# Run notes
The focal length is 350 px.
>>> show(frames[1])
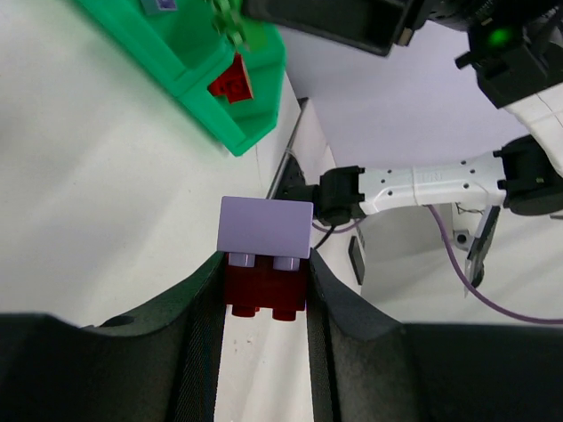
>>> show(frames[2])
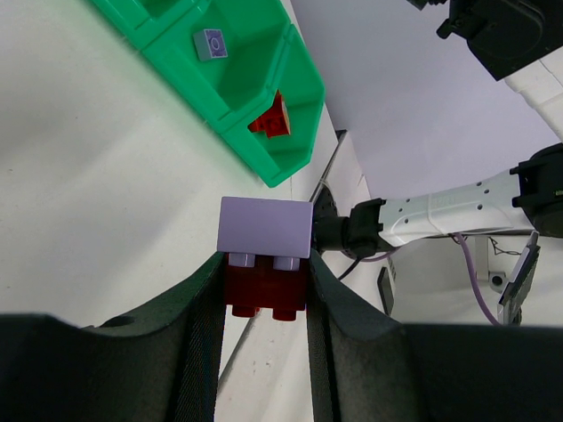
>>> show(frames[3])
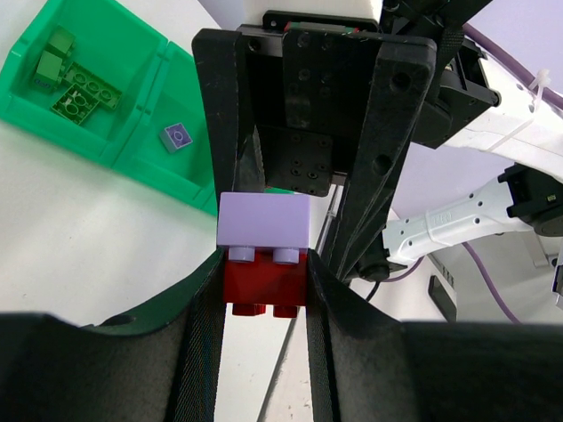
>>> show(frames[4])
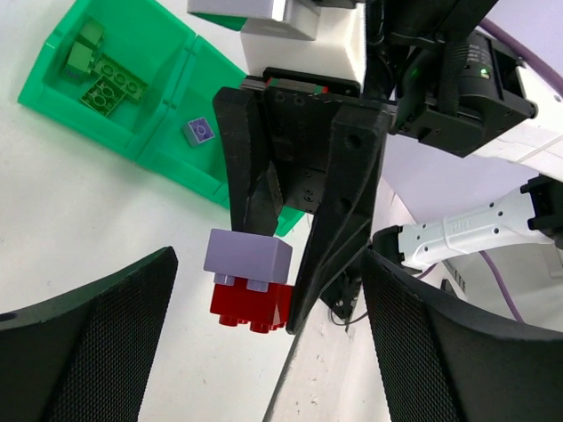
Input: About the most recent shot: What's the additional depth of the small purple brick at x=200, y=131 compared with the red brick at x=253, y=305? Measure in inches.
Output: ~12.7 in
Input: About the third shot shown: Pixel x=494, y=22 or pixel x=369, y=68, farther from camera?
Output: Pixel x=494, y=22
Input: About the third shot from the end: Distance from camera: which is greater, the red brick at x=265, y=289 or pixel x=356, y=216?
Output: Pixel x=356, y=216
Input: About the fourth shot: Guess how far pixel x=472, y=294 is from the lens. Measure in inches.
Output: ~44.5 in
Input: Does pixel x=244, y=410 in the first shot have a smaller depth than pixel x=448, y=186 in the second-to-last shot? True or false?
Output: True
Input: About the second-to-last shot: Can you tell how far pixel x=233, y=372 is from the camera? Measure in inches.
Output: ~17.9 in
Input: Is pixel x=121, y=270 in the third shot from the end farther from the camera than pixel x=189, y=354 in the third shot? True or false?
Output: True
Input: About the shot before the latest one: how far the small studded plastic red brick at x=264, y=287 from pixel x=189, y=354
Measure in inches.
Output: ~2.0 in
